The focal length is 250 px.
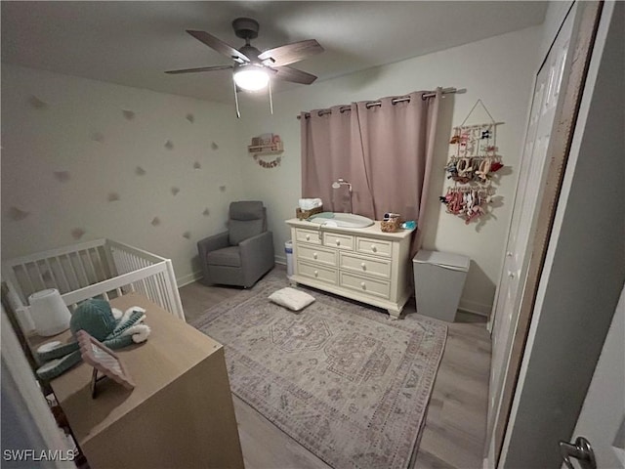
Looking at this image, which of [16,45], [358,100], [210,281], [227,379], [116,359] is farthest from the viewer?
[210,281]

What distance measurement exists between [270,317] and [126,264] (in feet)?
4.85

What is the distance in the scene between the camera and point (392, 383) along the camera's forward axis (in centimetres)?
168

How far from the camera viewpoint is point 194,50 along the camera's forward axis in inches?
73.3

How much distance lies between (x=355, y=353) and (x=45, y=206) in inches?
116

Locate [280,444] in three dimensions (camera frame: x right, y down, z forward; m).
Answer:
(-0.17, 1.14, 1.37)

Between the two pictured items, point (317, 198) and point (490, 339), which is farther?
point (317, 198)

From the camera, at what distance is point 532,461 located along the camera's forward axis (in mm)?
837

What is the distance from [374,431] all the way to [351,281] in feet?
4.29

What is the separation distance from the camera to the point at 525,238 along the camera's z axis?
43.4 inches

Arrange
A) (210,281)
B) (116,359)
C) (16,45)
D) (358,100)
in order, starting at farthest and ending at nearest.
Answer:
(210,281) > (358,100) > (16,45) > (116,359)

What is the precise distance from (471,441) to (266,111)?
3.61 metres

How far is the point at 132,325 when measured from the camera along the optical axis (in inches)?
40.3

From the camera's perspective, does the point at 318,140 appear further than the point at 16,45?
Yes

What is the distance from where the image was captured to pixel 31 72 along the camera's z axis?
2.03m

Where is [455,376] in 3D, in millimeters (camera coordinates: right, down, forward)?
(980, 974, 1727)

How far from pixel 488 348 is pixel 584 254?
5.71ft

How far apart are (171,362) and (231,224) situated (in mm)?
2680

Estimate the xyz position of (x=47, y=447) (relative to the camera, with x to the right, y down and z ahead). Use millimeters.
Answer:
(-371, 299, 353)

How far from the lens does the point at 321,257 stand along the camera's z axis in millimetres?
2686

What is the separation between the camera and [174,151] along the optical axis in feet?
9.81

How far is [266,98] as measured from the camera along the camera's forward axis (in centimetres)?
326

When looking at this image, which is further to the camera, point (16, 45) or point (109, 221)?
point (109, 221)
